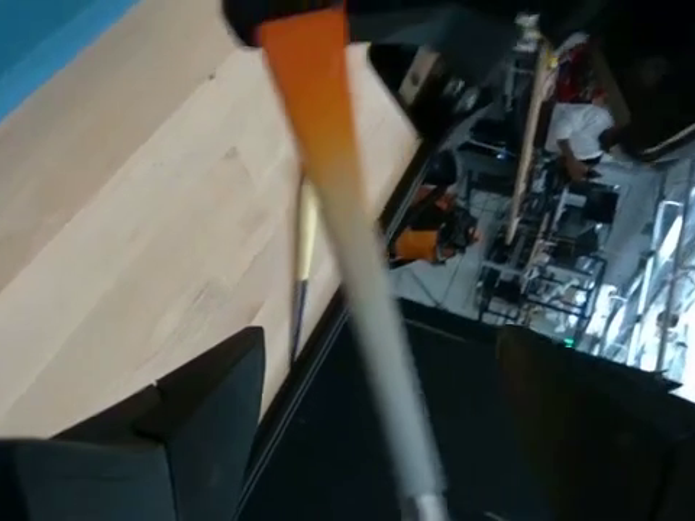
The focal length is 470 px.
- Which one's further back, the spot at pixel (481, 20) or the spot at pixel (550, 73)? Answer in a sentence.
- Of the spot at pixel (481, 20) and the spot at pixel (550, 73), the one farther from the camera is the spot at pixel (550, 73).
- Give me the range from the camera to the spot at pixel (51, 278). (in inches) Answer in a sentence.
- Seen from the camera, the spot at pixel (51, 278) lies at a depth of 8.6 inches.
- Is the spot at pixel (314, 352) located more distant from the camera compared to the spot at pixel (258, 400)? Reply YES or NO.
- YES
- please estimate depth for the spot at pixel (488, 256)
(in inches) Answer in a sentence.
- The spot at pixel (488, 256) has a depth from the camera of 167.2 inches.
- How far away from the viewer does the spot at pixel (74, 184) sit in inches? Answer in a sentence.
- From the lens, the spot at pixel (74, 184) is about 8.5 inches away.
